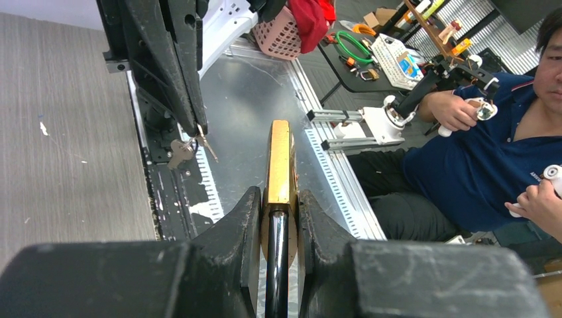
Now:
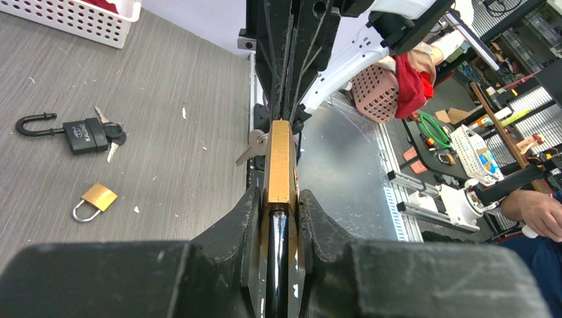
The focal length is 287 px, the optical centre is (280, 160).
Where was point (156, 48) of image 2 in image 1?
out of view
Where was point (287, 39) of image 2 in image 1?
moved
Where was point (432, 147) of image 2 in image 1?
[353, 67]
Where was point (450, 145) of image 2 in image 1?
[371, 59]
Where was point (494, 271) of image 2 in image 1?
on the gripper
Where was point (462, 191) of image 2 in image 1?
[383, 109]
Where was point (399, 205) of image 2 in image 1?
[323, 143]
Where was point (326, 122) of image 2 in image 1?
[230, 79]
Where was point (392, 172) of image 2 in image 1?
[311, 112]
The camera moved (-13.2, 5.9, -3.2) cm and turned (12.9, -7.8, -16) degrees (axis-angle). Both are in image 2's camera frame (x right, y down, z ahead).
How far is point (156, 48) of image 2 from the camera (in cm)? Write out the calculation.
Match in image 1: out of view, so can't triangulate
Estimated depth ≈ 65.2 cm
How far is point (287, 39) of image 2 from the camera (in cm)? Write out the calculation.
Match in image 1: it moved, so can't triangulate
Estimated depth ≈ 18.5 cm
